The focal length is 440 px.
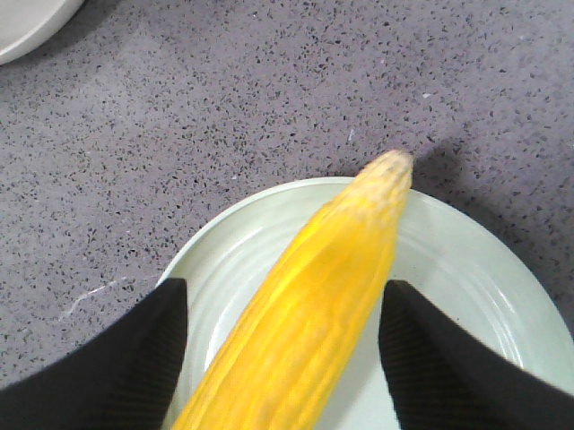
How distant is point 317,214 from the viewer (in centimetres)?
18.2

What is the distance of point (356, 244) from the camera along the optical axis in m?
0.167

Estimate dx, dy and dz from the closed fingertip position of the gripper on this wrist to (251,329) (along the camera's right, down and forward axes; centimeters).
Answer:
(-1.4, 1.7, 4.2)

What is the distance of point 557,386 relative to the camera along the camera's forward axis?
0.174 meters

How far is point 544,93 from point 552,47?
0.081ft

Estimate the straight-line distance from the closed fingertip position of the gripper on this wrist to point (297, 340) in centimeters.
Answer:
4.2

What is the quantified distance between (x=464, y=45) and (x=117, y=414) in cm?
22.9

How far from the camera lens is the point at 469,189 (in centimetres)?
21.6

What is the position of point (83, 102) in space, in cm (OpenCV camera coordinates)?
(-13.2, -6.4, 28.8)

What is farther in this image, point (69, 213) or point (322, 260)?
point (69, 213)

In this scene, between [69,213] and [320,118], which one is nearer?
[320,118]

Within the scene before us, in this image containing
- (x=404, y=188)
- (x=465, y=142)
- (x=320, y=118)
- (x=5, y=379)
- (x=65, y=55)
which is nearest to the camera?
(x=404, y=188)

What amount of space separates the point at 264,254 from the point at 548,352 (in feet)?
0.420

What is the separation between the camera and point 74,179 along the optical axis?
278 mm

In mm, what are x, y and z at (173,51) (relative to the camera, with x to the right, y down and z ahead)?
(-72, -94, 277)

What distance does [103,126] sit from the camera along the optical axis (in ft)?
0.919

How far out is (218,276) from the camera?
0.227 metres

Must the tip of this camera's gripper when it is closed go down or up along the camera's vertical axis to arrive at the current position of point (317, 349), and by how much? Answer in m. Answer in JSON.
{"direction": "down", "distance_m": 0.023}

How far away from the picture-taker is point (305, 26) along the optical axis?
257 mm

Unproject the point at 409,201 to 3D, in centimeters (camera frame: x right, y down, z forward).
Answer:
(5.3, 0.0, 19.7)

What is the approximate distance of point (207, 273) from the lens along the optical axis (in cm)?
22.6

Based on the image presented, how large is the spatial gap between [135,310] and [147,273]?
0.549 ft

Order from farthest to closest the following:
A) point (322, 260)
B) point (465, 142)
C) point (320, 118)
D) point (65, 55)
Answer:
1. point (65, 55)
2. point (320, 118)
3. point (465, 142)
4. point (322, 260)

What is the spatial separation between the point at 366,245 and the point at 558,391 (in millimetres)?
100

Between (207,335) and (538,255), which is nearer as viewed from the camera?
(538,255)

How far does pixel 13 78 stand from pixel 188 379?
0.783 feet

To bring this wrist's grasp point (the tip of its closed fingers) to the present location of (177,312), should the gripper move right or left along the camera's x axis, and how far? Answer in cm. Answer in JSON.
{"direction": "left", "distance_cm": 2.6}
